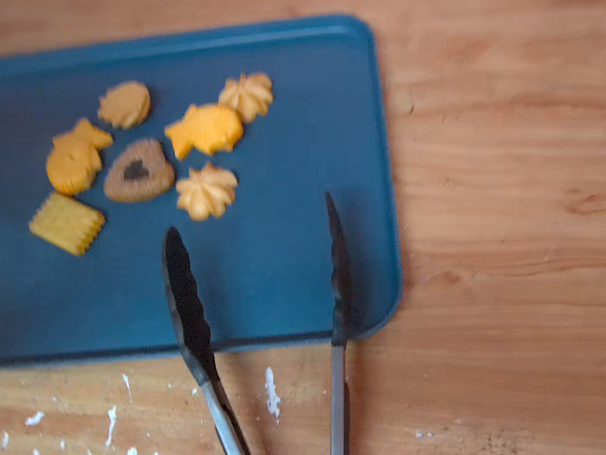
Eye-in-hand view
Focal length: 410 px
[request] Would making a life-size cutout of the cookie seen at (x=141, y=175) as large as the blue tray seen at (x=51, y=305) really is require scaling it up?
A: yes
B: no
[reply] A
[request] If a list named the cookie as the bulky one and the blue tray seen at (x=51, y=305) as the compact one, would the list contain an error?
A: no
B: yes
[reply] B
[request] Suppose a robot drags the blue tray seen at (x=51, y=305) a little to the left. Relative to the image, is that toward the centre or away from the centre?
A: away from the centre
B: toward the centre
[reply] A
